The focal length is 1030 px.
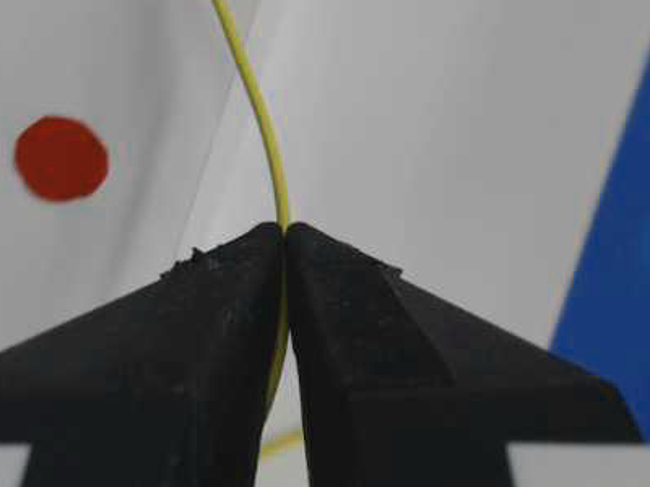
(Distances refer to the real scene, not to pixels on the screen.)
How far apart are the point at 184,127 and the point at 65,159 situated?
2.3cm

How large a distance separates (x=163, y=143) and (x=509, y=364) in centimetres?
11.6

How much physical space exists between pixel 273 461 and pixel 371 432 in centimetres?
16.0

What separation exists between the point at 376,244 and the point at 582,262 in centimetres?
4.9

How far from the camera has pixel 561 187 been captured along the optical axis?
0.229 meters

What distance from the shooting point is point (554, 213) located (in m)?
0.230

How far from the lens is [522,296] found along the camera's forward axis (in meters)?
0.232

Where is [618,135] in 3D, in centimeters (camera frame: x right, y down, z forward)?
(6.4, -2.4, 23.0)

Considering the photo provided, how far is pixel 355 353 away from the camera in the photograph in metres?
0.094

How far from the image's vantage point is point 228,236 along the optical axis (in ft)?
0.709

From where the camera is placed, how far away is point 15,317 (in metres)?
0.192

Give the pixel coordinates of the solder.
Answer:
[238, 56]

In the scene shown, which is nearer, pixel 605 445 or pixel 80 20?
pixel 605 445

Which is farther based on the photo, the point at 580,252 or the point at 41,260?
the point at 580,252

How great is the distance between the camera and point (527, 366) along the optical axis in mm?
87

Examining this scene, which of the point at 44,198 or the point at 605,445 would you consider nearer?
the point at 605,445

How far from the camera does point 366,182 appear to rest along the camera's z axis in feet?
0.720

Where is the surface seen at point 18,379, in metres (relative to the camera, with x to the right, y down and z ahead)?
(-0.023, 0.010, 0.078)
